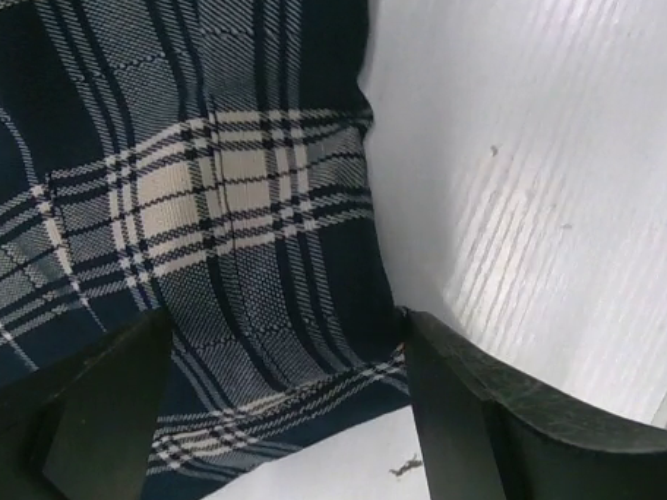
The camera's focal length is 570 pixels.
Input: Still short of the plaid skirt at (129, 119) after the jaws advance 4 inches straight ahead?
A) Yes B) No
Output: B)
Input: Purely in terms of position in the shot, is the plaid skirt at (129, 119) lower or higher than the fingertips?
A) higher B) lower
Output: A)
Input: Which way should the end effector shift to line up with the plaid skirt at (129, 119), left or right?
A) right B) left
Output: B)
